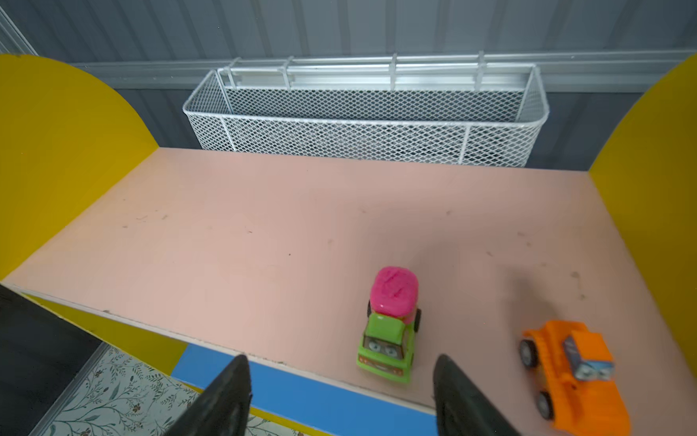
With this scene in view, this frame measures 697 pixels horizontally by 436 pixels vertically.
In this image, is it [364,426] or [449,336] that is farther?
[364,426]

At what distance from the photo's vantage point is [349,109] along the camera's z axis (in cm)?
37.2

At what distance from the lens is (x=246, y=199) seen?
26.5 centimetres

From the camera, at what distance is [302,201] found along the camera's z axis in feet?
0.83

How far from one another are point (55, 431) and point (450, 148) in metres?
0.84

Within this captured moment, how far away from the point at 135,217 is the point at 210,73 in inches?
8.22

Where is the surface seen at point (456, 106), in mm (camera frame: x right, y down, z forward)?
(132, -128, 328)

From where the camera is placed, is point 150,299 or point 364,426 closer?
point 150,299

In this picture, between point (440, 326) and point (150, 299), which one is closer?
point (440, 326)

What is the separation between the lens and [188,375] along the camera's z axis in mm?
412

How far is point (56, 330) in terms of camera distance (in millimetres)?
570

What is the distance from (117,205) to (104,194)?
1.50 inches

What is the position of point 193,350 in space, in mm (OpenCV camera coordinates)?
(-259, 206, 437)

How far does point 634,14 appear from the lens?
260mm

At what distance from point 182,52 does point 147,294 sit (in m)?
0.37

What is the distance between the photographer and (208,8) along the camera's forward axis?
0.35 meters

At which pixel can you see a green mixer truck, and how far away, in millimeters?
(389, 334), 136 millimeters

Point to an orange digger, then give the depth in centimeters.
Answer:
(572, 371), 12.2 centimeters

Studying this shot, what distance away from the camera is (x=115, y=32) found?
406mm
